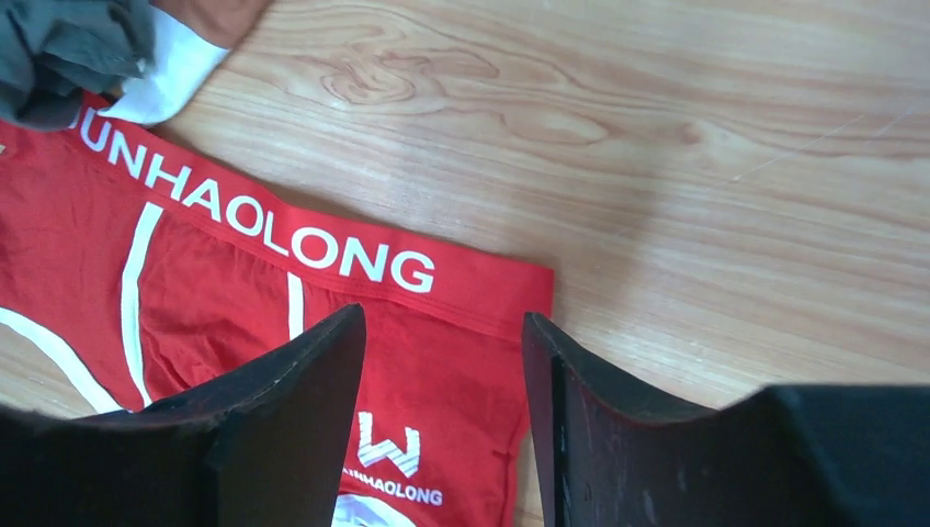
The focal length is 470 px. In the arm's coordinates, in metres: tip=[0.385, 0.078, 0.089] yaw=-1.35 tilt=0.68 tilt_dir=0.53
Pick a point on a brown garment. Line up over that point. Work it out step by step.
Brown garment: pixel (220, 21)
Where the gripper would land: (486, 264)
Gap right in the picture ≈ -0.122 m
Gap up in the picture ≈ 0.110 m
Picture right, in the arm's axes = (cos(yaw), sin(yaw)) = (cos(-1.35), sin(-1.35)) = (0.219, -0.976)
Picture up, in the arm's axes = (-sin(yaw), cos(yaw)) = (0.976, 0.219)
Move = gap right · picture right + gap up · picture up = -0.122 · (0.219, -0.976) + 0.110 · (0.976, 0.219) = (0.081, 0.143) m
Goal = tip + move = (0.385, 0.078) + (0.081, 0.143) = (0.466, 0.221) m
Length of the move = √(0.081² + 0.143²) = 0.164 m
Already lined up (within 0.02 m)? 0.164 ≥ 0.02, so no
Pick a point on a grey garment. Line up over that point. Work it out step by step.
Grey garment: pixel (76, 43)
Where the gripper would land: (486, 264)
Gap right in the picture ≈ -0.167 m
Gap up in the picture ≈ 0.097 m
Picture right, in the arm's axes = (cos(yaw), sin(yaw)) = (cos(-1.35), sin(-1.35)) = (0.219, -0.976)
Picture up, in the arm's axes = (-sin(yaw), cos(yaw)) = (0.976, 0.219)
Move = gap right · picture right + gap up · picture up = -0.167 · (0.219, -0.976) + 0.097 · (0.976, 0.219) = (0.058, 0.184) m
Goal = tip + move = (0.385, 0.078) + (0.058, 0.184) = (0.443, 0.262) m
Length of the move = √(0.058² + 0.184²) = 0.193 m
Already lined up (within 0.02 m)? 0.193 ≥ 0.02, so no
